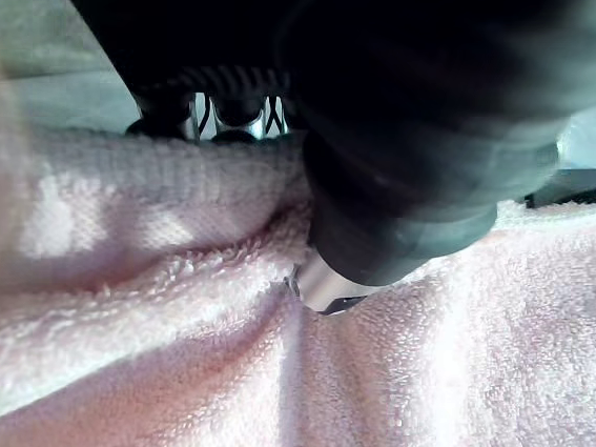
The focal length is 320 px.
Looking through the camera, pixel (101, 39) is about 6.9 centimetres away.
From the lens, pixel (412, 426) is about 8.9 centimetres away.
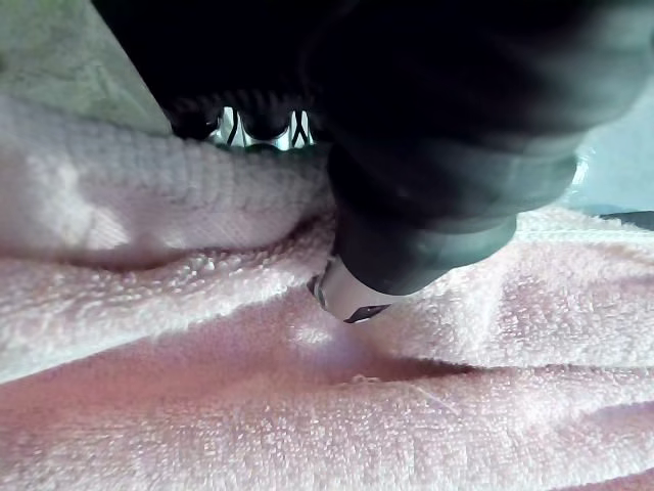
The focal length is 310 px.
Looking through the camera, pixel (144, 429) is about 9.2 centimetres away.
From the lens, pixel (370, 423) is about 9.7 centimetres away.
